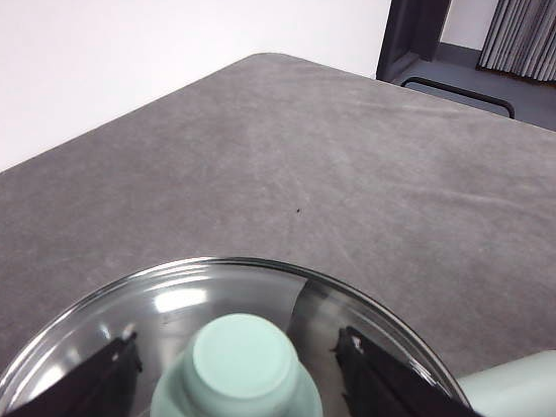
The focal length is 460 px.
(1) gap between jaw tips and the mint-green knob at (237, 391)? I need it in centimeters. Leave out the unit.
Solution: 1.4
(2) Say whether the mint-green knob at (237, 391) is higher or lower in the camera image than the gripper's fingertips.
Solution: lower
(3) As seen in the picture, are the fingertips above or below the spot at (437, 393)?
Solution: above
